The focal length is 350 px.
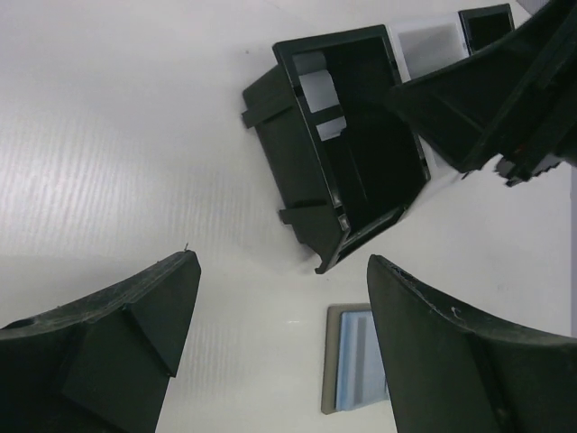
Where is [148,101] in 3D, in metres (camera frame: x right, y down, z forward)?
(-0.107, -0.088, 0.260)

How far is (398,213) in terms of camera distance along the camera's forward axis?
0.337m

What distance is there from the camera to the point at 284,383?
317 millimetres

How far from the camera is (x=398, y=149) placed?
31.6cm

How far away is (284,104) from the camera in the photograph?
25.2 cm

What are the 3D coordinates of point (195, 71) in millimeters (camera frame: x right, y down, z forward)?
(-78, -119, 281)

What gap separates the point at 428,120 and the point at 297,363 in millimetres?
236

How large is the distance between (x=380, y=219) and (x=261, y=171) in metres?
0.118

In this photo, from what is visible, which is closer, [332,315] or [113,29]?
[113,29]

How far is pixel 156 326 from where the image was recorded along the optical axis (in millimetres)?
105

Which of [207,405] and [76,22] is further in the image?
[207,405]

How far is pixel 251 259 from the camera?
304 millimetres

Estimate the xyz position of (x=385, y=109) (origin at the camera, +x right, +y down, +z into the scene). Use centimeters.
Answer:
(8.3, -9.8, 31.4)

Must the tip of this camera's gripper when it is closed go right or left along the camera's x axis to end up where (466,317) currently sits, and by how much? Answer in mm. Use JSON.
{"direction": "right", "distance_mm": 44}

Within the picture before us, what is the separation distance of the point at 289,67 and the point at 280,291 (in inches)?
7.35

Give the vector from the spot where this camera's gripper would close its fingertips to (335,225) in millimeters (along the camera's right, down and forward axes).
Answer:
(37, -12, 111)

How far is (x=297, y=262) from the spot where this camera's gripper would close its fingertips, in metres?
0.182

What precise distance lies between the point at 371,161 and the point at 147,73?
0.682 feet

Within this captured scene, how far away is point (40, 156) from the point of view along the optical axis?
0.223 meters

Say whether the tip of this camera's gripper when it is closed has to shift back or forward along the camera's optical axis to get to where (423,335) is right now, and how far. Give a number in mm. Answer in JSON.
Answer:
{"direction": "back", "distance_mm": 66}

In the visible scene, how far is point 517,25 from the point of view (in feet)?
1.991

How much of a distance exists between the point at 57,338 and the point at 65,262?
0.198 meters

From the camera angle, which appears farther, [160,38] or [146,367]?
[160,38]

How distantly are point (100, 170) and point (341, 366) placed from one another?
271 millimetres

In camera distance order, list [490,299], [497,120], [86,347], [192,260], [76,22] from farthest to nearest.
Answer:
1. [490,299]
2. [76,22]
3. [497,120]
4. [192,260]
5. [86,347]

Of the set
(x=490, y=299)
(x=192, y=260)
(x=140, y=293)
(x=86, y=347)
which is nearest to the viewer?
(x=86, y=347)

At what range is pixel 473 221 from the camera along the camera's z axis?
0.497m
